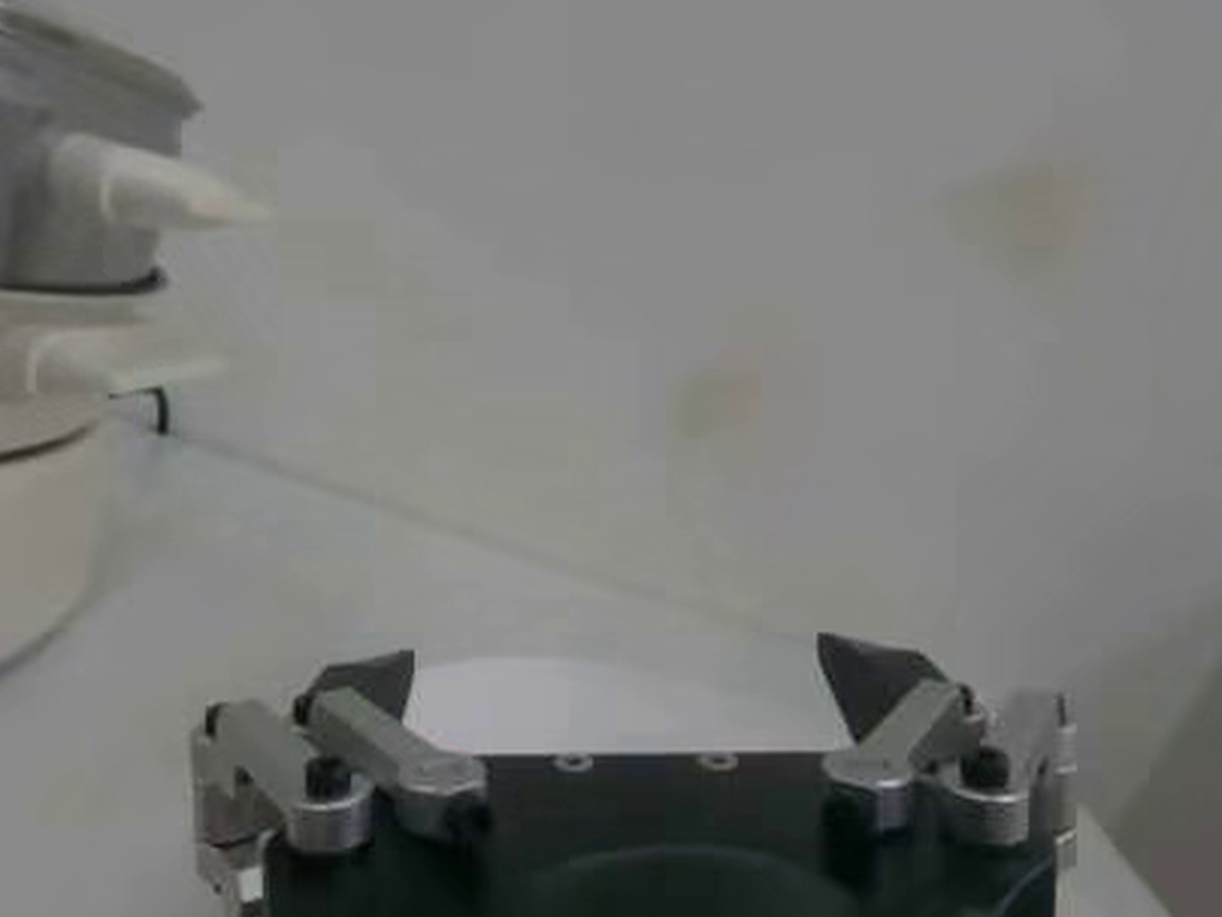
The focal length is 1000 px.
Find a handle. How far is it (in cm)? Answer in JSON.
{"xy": [128, 189], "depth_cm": 29.8}
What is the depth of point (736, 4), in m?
0.630
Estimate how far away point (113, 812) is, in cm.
31.7
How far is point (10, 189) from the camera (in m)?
0.290
